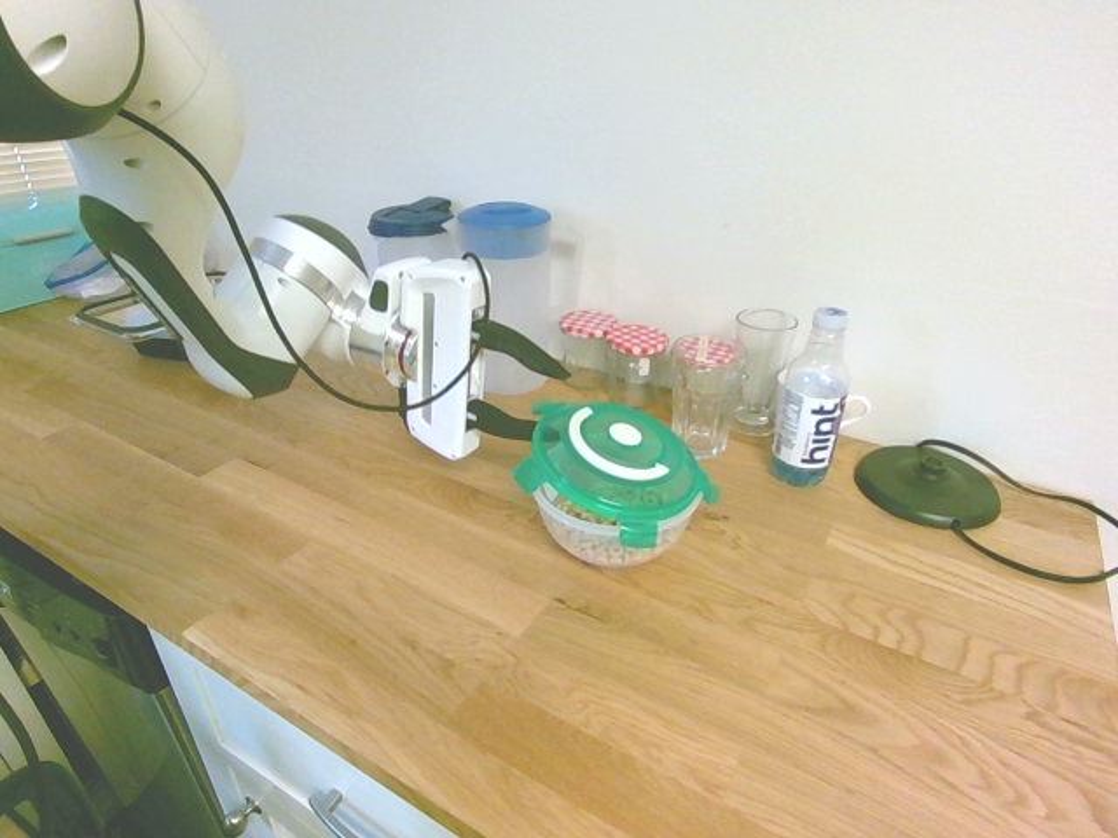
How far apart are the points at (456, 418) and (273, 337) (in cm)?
18.4
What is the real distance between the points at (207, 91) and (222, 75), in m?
0.02
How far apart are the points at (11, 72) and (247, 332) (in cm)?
35.1
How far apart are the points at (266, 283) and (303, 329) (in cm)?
4.9
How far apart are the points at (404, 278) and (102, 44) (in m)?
0.37
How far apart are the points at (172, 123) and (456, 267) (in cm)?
25.6
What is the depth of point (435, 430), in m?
0.70
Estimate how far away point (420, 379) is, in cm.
69.0
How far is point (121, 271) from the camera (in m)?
0.49
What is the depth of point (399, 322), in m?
0.66
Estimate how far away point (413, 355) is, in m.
0.68
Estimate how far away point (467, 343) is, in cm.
64.2
